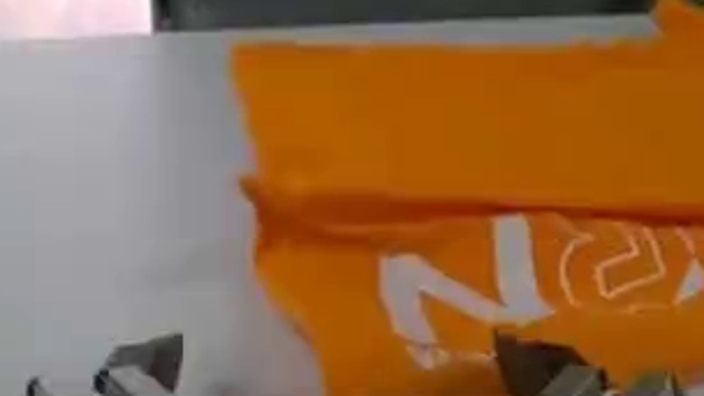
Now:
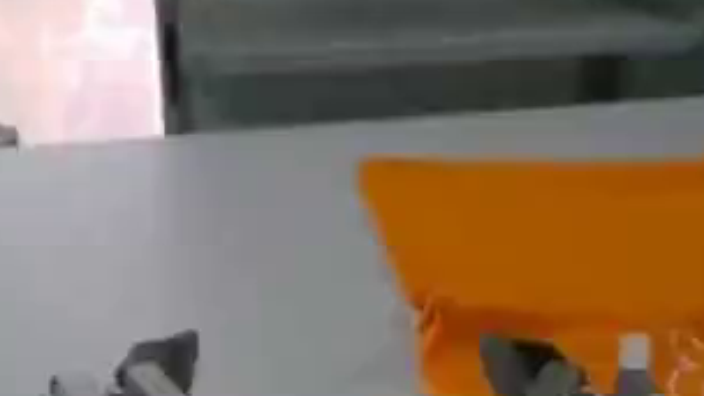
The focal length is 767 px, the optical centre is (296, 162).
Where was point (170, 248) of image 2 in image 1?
[150, 162]
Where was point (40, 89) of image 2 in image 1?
out of view
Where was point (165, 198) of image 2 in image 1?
[147, 101]
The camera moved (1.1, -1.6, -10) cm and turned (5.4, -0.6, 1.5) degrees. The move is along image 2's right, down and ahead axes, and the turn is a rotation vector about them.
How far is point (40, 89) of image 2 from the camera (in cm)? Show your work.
Same point in image 1: out of view, so can't triangulate
Estimated depth ≈ 170.5 cm
